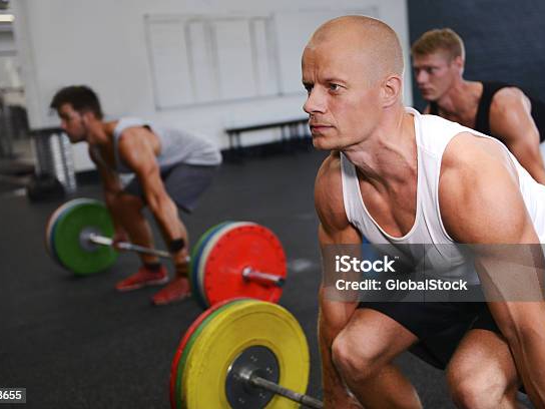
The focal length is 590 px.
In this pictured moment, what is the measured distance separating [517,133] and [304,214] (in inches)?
86.1

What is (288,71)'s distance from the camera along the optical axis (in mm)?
6728

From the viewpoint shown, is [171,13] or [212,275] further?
[171,13]

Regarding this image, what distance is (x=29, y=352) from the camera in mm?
2028

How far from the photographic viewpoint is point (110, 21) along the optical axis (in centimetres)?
557

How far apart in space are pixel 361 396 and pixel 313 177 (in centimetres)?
402

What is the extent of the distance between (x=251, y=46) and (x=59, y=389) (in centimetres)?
520

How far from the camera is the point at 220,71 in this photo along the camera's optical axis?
6282mm

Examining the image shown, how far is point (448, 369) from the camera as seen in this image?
0.95 metres

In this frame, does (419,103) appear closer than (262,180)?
No

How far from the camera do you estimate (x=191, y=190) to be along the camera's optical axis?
2566 mm

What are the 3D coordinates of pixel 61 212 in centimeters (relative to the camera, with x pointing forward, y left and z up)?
(273, 97, -3)

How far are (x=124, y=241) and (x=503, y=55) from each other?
2.69 meters

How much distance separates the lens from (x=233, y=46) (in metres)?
6.29

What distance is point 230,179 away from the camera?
539 centimetres

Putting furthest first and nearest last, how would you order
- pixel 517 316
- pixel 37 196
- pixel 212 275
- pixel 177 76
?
1. pixel 177 76
2. pixel 37 196
3. pixel 212 275
4. pixel 517 316

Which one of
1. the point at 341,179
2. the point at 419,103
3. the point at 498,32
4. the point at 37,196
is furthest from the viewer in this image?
the point at 419,103

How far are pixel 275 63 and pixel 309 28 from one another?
578 mm

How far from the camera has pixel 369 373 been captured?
105 cm

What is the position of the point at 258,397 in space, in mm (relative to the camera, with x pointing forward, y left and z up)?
(1349, 31, -439)

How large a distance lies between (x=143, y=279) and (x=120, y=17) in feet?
12.3

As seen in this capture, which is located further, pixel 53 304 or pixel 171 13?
pixel 171 13

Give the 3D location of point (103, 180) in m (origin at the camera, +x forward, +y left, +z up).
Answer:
(2.63, 0.75, 0.10)
